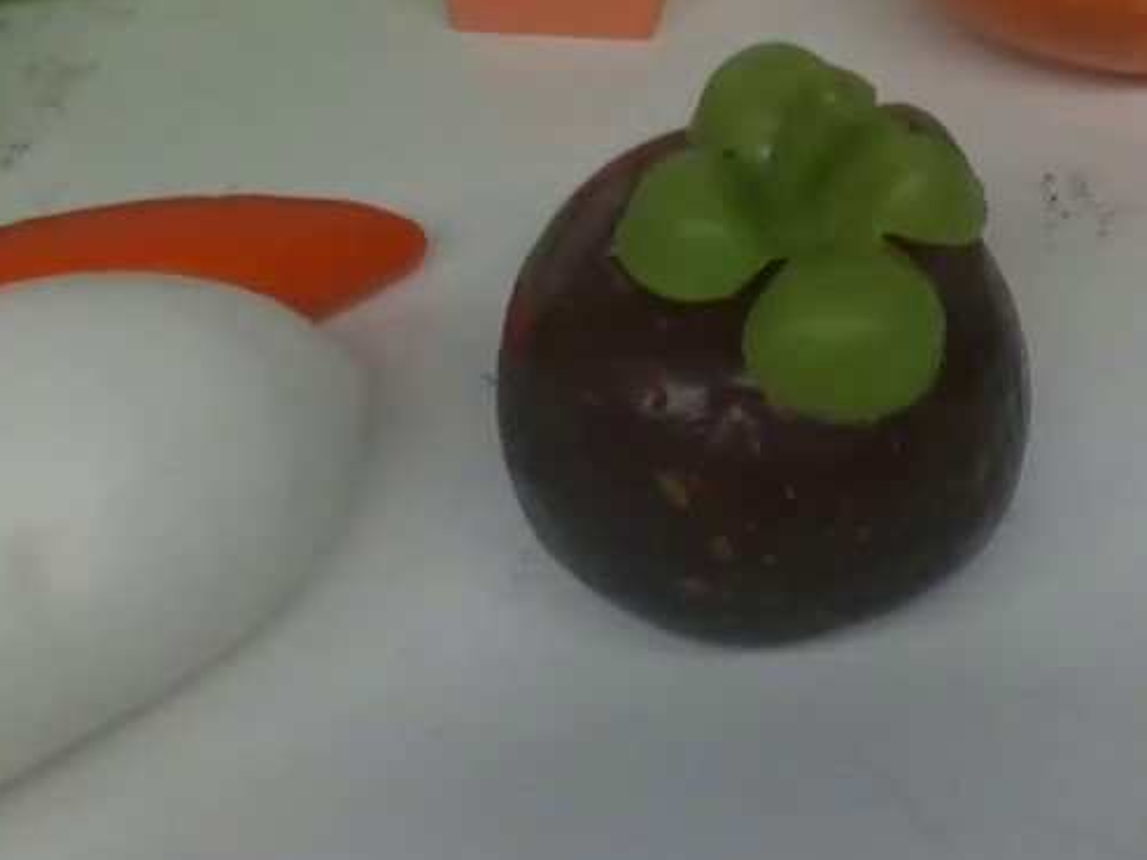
Query: Could a parallel gripper set to 5 cm close around the mangosteen? (yes/no)
Result: no
Query: Depth reading at the mangosteen (cm)?
Result: 22.3 cm
